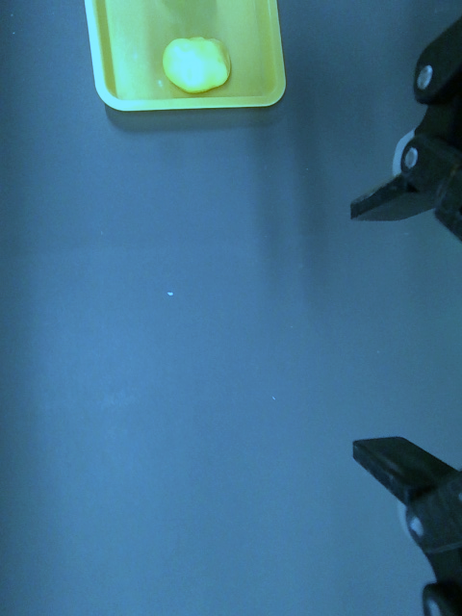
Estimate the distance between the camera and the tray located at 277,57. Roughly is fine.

Roughly 52 centimeters

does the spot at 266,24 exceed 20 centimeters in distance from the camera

Yes

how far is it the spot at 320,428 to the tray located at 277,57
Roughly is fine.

Roughly 54 centimeters

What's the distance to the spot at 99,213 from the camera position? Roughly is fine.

Roughly 51 centimeters

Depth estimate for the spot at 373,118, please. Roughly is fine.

Roughly 56 centimeters

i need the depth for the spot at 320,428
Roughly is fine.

Roughly 55 centimeters

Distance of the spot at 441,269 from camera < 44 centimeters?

No

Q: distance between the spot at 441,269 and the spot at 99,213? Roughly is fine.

Roughly 52 centimeters

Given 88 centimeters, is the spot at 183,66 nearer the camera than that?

Yes

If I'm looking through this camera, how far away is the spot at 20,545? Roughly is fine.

Roughly 50 centimeters

